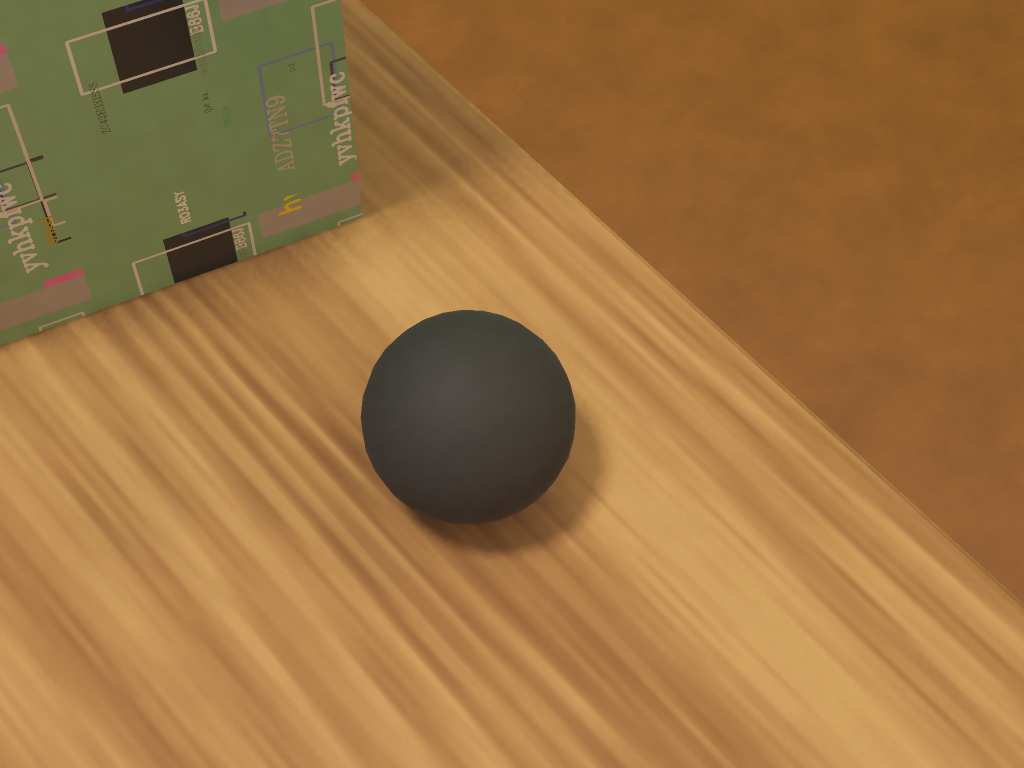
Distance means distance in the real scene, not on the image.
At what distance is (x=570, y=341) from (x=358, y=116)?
8.2cm

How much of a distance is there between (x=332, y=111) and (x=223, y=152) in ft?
0.08

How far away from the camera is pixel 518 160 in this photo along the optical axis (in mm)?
422

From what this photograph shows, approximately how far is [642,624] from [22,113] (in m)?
0.16

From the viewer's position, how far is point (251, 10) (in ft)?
1.12

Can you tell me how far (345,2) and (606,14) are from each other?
3.982 feet

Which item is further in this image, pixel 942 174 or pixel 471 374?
pixel 942 174

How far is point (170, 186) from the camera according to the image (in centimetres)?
37.3

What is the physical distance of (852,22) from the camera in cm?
162.7

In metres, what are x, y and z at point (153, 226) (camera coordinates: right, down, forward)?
(-0.078, -0.034, 0.381)

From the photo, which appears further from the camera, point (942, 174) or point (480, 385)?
point (942, 174)

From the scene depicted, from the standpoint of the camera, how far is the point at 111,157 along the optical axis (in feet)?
1.17

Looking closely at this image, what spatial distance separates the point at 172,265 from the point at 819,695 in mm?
170

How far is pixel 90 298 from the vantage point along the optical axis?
392mm

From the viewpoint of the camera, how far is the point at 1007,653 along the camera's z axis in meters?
0.36

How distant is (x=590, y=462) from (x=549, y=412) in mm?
38

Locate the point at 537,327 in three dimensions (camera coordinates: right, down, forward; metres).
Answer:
(0.006, -0.013, 0.397)

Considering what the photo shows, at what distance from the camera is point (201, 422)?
0.38 metres

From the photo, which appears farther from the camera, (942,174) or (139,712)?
(942,174)

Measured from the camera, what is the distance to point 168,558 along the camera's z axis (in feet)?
1.20

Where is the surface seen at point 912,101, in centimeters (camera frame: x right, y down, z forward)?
(36.1, -25.4, 157.9)
